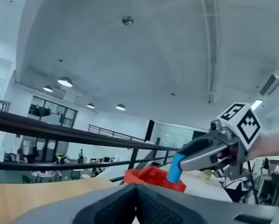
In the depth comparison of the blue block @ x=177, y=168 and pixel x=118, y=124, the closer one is the blue block @ x=177, y=168.
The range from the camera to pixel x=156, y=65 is 3.6 metres.
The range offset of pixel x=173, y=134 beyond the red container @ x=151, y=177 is 5.3 metres.
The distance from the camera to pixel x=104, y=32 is 2.6 metres.
